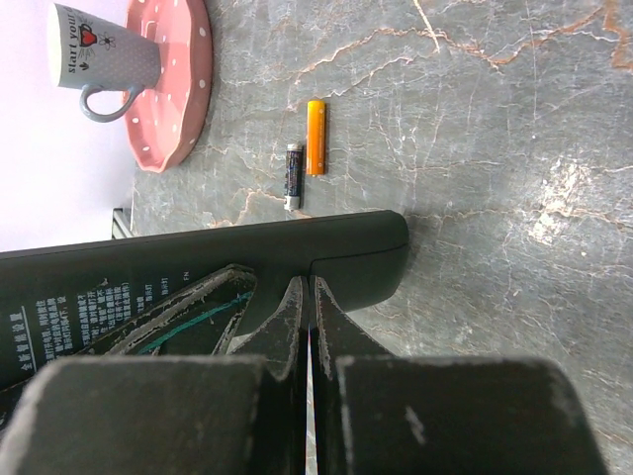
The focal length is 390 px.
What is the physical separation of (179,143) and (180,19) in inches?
4.56

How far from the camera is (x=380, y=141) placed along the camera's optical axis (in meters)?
0.201

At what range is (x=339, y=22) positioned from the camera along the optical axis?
0.216 m

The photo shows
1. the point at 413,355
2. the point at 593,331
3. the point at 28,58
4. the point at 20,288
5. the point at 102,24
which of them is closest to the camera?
the point at 20,288

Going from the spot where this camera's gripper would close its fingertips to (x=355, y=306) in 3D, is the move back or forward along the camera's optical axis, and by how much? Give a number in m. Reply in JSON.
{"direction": "forward", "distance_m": 0.033}

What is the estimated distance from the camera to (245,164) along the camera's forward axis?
0.986ft

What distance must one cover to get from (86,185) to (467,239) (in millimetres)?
539

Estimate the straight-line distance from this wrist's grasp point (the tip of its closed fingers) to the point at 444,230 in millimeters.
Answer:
71

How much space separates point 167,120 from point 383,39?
26.8cm

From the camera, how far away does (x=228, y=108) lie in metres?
0.313

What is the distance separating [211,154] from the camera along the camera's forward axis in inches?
13.47

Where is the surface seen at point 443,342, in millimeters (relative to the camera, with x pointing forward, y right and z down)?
(182, 61, 49)

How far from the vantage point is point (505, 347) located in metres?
0.160

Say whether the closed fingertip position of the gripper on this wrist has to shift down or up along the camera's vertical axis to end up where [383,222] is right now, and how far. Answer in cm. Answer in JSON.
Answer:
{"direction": "up", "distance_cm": 2.6}

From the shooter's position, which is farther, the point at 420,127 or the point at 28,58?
the point at 28,58

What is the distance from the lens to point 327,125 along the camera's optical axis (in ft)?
0.751

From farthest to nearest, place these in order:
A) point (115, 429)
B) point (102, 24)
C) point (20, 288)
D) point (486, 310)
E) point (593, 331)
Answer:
1. point (102, 24)
2. point (486, 310)
3. point (593, 331)
4. point (20, 288)
5. point (115, 429)

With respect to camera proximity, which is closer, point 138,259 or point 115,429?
point 115,429

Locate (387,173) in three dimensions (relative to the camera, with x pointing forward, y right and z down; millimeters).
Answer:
(199, 37, -33)

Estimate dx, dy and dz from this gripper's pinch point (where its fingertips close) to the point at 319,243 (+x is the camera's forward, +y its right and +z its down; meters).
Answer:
(0.012, 0.004, -0.016)

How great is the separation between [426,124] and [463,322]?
92 millimetres

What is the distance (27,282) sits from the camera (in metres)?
0.112

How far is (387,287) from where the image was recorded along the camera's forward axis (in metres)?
0.185

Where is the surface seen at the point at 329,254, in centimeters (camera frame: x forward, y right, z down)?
(16.3, 0.6, 0.7)

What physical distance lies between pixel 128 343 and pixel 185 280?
0.089 ft

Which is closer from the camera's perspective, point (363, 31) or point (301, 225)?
point (301, 225)

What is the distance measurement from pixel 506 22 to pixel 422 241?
97 millimetres
